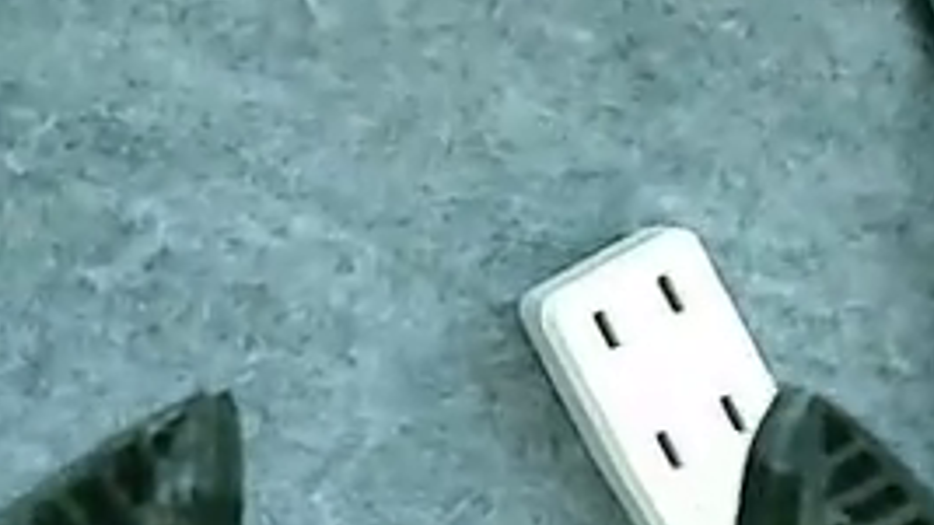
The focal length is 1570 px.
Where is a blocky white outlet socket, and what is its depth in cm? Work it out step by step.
Pixel: (659, 386)
Edges: (587, 444), (759, 351)
Size in pixels = sqrt((759 - 587)^2 + (444 - 351)^2) = 196 px
Physical size ≈ 3.2 cm
Distance from the camera = focal length * physical size / size in pixels = 1570 * 3.2 / 196 = 25.6 cm
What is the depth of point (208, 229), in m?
0.279
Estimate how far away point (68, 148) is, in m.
0.280
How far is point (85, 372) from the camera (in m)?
0.274
